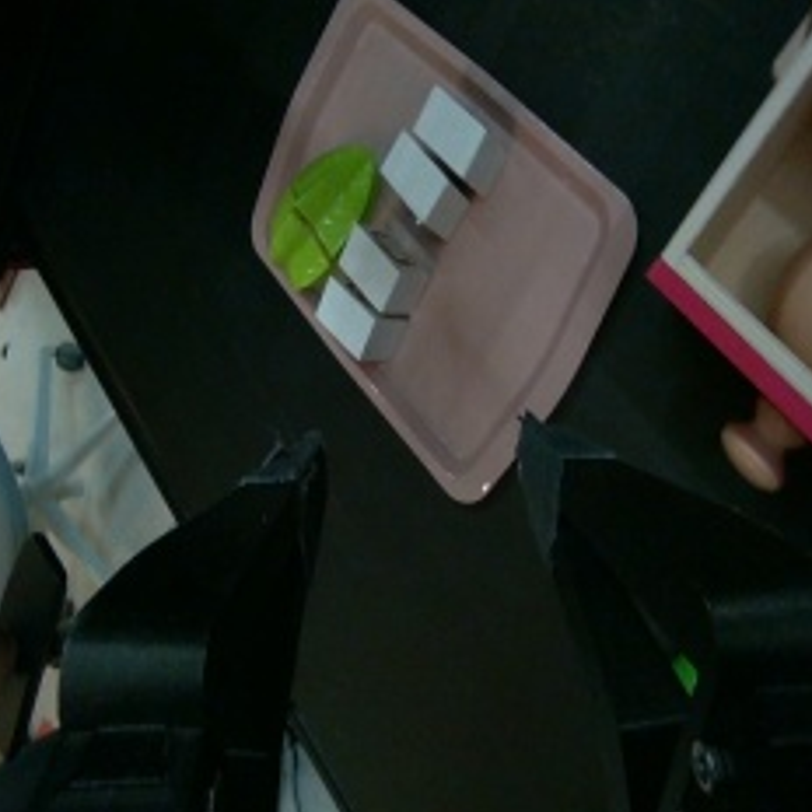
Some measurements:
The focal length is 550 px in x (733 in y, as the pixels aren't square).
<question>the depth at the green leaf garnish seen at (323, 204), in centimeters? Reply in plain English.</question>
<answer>Along the camera's viewing axis, the green leaf garnish seen at (323, 204) is 36.1 centimeters out.</answer>
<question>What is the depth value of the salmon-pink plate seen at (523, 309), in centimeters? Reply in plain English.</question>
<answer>From the viewpoint of this photo, the salmon-pink plate seen at (523, 309) is 32.4 centimeters away.</answer>
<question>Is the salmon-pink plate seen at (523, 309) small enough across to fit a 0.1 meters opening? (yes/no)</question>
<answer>no</answer>
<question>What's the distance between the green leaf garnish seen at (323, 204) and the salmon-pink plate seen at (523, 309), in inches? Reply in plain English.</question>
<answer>The distance from the green leaf garnish seen at (323, 204) to the salmon-pink plate seen at (523, 309) is 5.5 inches.</answer>
